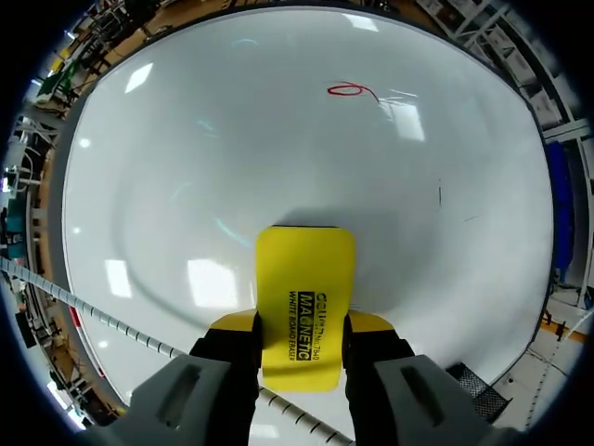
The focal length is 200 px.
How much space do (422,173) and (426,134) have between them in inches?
1.42

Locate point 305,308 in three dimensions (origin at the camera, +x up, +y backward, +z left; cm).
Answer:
(-3.8, -8.8, -0.2)

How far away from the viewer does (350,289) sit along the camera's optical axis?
9.0 cm

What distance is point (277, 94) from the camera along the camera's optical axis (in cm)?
11.8

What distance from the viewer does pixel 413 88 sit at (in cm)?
12.0

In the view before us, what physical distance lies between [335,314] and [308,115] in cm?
12.3

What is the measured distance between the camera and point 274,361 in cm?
8.7

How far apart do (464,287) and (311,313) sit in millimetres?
146

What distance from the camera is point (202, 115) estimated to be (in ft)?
0.381

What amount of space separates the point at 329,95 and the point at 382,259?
0.402ft

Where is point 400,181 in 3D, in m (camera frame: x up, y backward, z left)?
(0.032, -0.121, -0.068)

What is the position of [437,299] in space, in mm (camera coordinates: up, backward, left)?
(-59, -124, -110)

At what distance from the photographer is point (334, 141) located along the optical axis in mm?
119

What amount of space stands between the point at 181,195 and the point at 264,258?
0.082m

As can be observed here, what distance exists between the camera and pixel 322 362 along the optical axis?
3.42 inches

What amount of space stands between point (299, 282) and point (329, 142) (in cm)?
8.9

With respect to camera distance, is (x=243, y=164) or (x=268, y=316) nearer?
(x=268, y=316)

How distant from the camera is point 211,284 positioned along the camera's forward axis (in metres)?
0.119

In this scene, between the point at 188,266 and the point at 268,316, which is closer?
the point at 268,316

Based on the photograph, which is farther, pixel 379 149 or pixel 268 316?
pixel 379 149

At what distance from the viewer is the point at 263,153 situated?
0.118 meters
